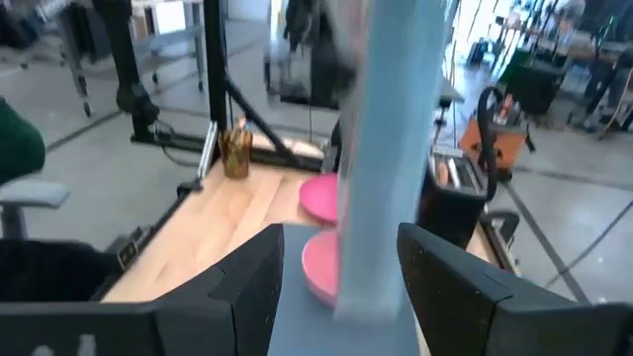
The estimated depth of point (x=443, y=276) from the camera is 0.08 m.
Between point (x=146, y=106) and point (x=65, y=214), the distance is 1.32 m.
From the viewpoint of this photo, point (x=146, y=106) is 0.88 m away.
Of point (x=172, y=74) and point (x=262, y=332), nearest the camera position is point (x=262, y=332).
